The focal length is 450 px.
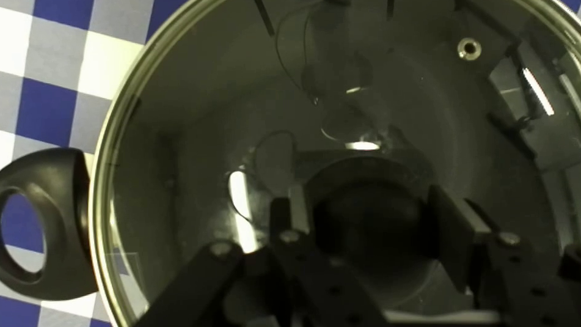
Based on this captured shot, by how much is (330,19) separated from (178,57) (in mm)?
72

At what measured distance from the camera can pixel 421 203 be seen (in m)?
0.156

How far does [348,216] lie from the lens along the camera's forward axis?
0.501 ft

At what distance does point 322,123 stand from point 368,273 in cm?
7.8

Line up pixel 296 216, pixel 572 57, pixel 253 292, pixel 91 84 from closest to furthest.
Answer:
1. pixel 253 292
2. pixel 296 216
3. pixel 572 57
4. pixel 91 84

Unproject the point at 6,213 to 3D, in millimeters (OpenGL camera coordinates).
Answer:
(-215, -37, -337)

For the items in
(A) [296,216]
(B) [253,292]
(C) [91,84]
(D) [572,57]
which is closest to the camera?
(B) [253,292]

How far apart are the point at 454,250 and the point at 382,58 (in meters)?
0.095

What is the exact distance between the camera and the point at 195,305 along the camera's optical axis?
0.096 meters

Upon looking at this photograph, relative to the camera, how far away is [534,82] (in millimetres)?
196

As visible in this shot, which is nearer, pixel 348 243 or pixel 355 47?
pixel 348 243

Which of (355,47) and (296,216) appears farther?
(355,47)

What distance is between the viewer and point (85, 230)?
0.231m

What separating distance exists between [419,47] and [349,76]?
0.108 feet

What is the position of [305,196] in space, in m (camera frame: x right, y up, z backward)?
(0.005, -0.011, -0.155)

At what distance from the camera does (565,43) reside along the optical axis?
0.192 meters

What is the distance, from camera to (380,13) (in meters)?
0.201

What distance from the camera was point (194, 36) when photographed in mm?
206

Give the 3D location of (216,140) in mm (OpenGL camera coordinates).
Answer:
(-35, 11, -211)

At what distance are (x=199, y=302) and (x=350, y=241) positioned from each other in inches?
2.67

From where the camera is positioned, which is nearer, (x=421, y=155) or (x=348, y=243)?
(x=348, y=243)

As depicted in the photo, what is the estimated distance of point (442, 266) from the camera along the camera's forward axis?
16.3 cm

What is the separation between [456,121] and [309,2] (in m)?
0.085
